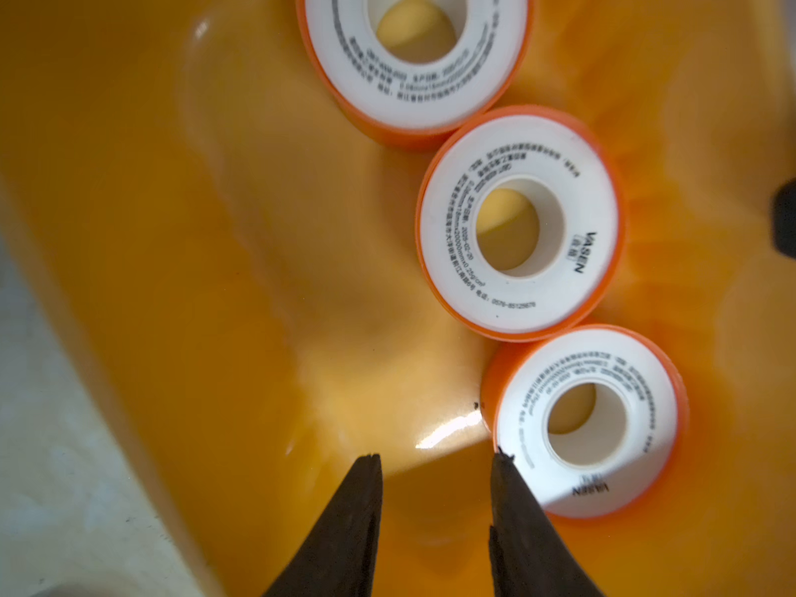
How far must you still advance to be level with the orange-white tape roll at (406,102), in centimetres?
roughly 5.3cm

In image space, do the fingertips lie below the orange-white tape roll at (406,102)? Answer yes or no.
yes

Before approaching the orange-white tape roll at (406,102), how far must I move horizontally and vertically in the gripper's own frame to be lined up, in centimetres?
left: 0.6cm / up: 8.9cm

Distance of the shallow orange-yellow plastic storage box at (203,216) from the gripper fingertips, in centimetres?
roughly 10.7cm

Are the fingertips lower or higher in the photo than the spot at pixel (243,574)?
higher

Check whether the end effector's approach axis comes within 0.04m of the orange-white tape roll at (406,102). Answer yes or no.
no

